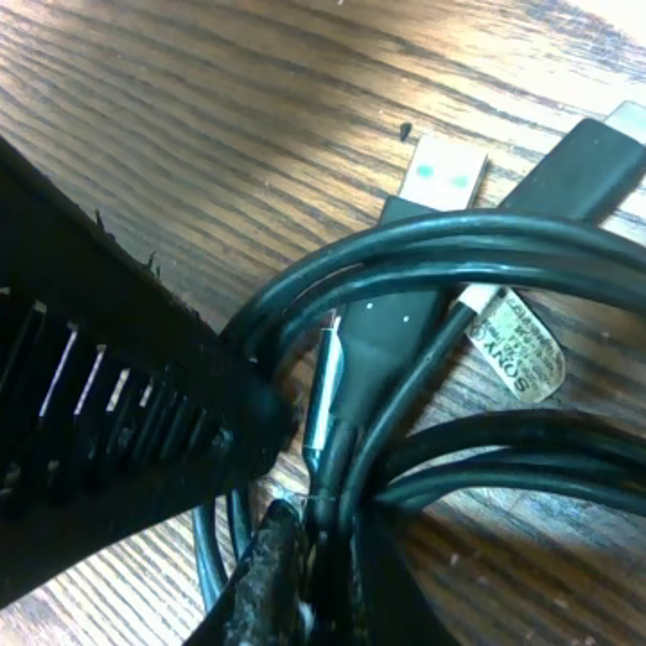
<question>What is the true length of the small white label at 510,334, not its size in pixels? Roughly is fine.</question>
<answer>Approximately 17 mm.</answer>
